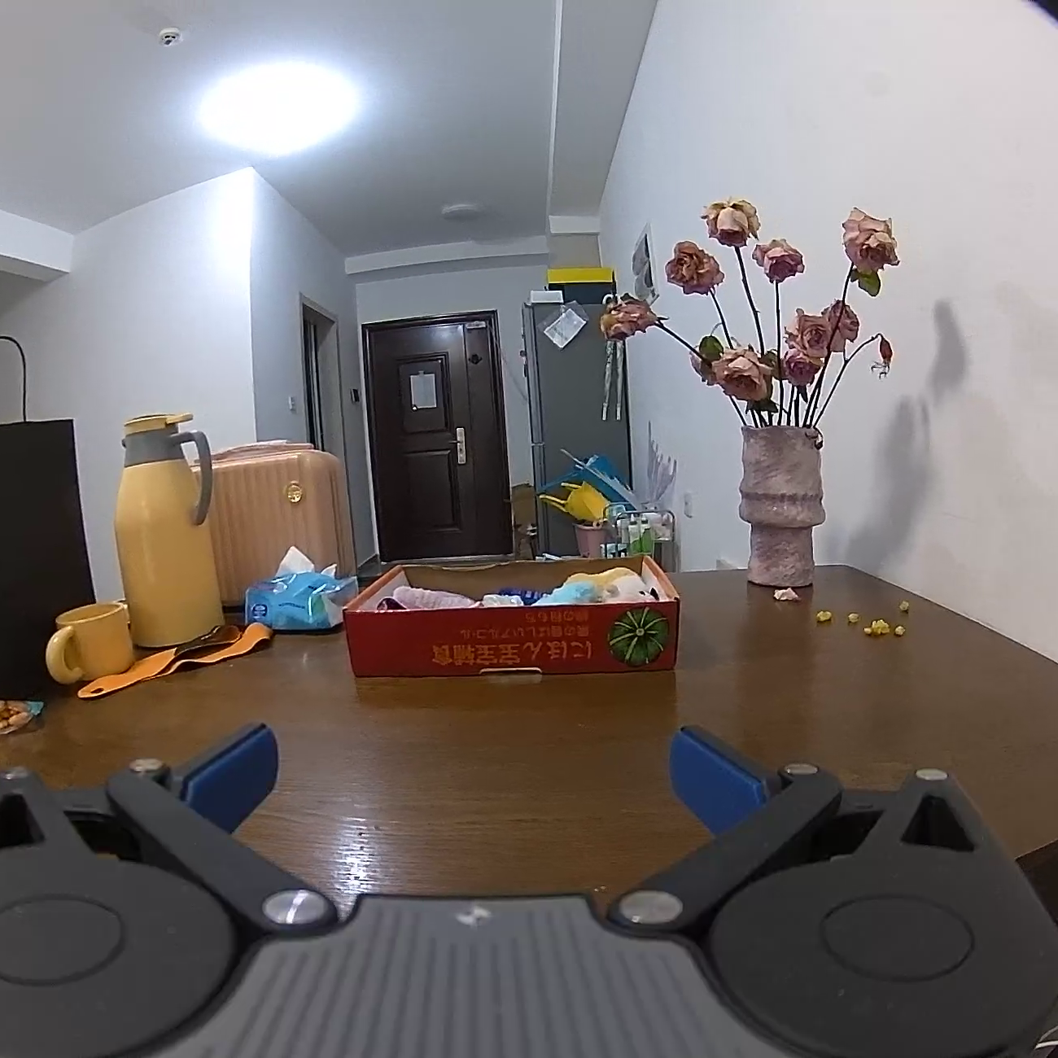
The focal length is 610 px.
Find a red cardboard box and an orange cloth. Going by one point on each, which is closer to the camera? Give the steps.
Red cardboard box: pixel (607, 637), depth ≈ 55.7 cm
Orange cloth: pixel (223, 644), depth ≈ 72.1 cm
Compare the depths: 55.7 < 72.1
Closer: red cardboard box
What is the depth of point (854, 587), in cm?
78.7
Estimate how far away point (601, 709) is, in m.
0.492
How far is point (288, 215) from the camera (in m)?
3.206
